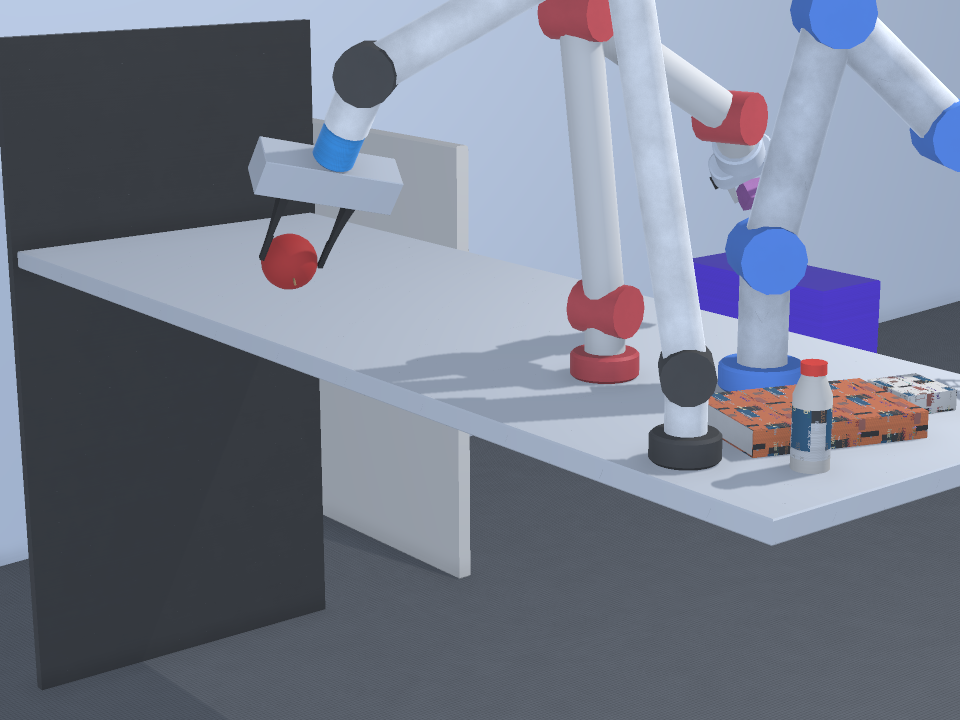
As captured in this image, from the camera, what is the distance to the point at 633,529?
4.417m

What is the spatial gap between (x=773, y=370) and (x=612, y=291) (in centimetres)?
23.5

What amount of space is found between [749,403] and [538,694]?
1425mm

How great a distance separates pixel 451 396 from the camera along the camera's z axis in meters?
2.406

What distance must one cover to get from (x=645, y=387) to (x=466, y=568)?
1737 millimetres

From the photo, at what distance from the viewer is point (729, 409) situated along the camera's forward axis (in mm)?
2223

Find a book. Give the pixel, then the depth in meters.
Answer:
(852, 417), 2.188 meters

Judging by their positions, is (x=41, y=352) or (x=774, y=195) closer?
(x=774, y=195)

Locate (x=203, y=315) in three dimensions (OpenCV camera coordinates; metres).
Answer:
(-0.425, -0.068, 2.853)

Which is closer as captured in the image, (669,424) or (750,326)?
(669,424)

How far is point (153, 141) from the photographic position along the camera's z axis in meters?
3.470

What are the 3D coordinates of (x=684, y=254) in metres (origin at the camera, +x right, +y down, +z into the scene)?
(0.227, -0.117, 2.061)

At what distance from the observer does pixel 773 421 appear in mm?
2173

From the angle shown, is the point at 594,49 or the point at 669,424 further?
the point at 594,49

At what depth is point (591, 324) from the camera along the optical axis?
96.82 inches

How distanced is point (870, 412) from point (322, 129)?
2.423 ft

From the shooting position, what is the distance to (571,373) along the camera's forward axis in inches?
98.06

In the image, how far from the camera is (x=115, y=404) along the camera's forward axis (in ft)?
11.584
